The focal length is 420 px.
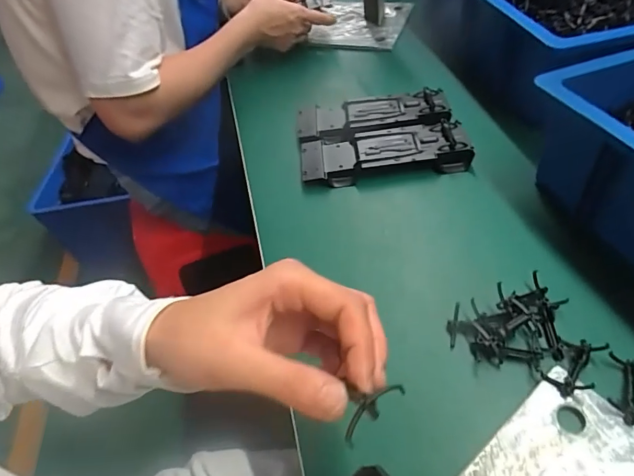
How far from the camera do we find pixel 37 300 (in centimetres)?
33.2

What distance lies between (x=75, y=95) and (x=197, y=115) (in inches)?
6.71

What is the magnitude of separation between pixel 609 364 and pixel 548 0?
553mm

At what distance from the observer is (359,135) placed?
0.513 meters

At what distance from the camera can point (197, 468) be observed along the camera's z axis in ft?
1.365

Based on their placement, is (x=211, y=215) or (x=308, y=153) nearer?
(x=308, y=153)

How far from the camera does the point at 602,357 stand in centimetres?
30.2

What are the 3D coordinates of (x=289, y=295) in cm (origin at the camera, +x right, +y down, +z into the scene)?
(-1.4, 3.1, 22.5)

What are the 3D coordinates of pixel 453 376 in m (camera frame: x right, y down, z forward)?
(0.104, 0.105, 0.311)

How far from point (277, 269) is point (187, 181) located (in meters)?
0.551

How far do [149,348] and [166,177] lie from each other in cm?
54.9

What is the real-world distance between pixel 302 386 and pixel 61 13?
544mm

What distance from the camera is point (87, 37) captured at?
517 millimetres

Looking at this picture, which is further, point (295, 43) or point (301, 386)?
point (295, 43)

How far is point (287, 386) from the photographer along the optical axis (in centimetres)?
20.3

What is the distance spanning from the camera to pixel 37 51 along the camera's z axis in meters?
0.603

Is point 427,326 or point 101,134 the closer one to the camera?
point 427,326

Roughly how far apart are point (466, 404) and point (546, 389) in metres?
0.057

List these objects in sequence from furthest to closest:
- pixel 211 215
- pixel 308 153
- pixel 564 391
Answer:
1. pixel 211 215
2. pixel 308 153
3. pixel 564 391

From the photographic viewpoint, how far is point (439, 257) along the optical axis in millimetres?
399

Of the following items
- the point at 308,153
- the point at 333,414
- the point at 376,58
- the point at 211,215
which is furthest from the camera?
the point at 211,215

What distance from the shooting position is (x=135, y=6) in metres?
0.514

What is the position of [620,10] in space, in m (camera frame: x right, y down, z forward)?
(0.382, -0.287, 0.500)
